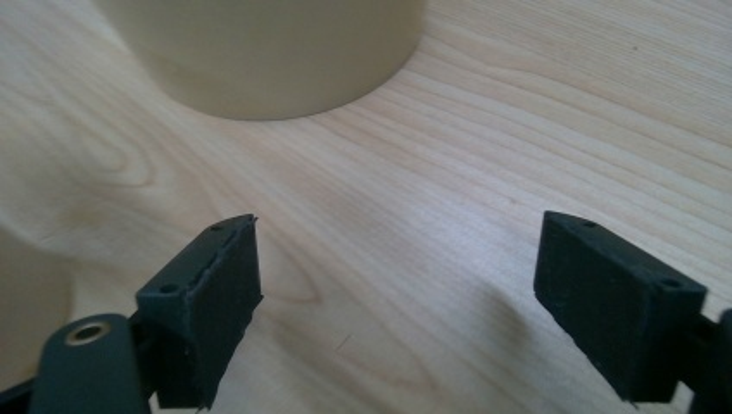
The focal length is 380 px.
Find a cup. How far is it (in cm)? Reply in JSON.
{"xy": [252, 59], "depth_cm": 12.0}
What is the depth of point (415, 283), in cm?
11.4
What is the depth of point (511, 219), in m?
0.123
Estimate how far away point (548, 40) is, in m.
0.165
